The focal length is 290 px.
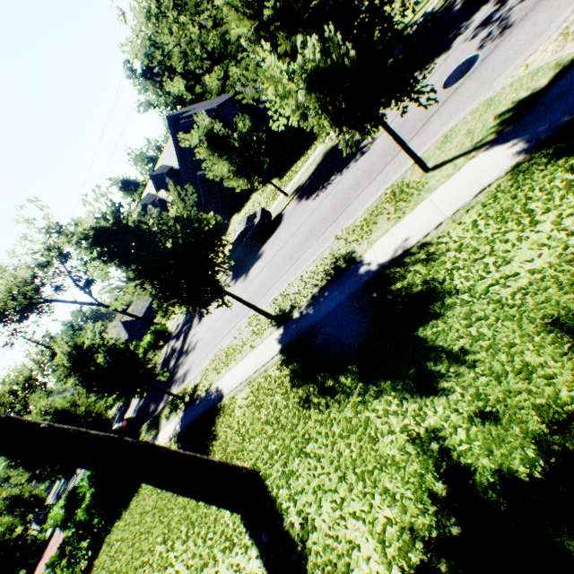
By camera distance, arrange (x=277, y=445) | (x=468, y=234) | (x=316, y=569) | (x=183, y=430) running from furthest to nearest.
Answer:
1. (x=183, y=430)
2. (x=277, y=445)
3. (x=468, y=234)
4. (x=316, y=569)

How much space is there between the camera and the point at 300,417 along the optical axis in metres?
6.35

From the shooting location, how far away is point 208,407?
11703 mm

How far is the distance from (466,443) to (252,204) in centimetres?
2803

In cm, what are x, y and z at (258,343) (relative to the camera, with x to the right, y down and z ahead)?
(-106, 214, 1080)

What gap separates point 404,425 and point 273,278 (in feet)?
33.1

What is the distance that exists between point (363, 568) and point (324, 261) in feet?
25.0

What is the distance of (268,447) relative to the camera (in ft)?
21.7

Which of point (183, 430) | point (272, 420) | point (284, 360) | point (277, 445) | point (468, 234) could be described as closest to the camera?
point (468, 234)

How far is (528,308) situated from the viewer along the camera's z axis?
3.65 meters

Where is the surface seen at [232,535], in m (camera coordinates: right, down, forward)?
(-1.11, 5.11, 5.89)

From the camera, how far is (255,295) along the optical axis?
14562mm

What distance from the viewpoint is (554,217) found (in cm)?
408

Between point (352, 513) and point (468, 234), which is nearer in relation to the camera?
point (352, 513)

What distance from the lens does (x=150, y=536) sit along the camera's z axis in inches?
366

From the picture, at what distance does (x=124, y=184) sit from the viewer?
6569 cm

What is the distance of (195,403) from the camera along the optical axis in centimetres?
1338

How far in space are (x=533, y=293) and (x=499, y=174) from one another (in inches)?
118

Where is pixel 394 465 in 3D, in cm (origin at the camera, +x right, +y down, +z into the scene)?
(145, 242, 388)

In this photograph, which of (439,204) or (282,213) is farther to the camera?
(282,213)

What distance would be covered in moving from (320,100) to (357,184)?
547 centimetres

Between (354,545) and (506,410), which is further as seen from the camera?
(354,545)

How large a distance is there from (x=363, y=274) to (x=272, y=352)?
4073 millimetres
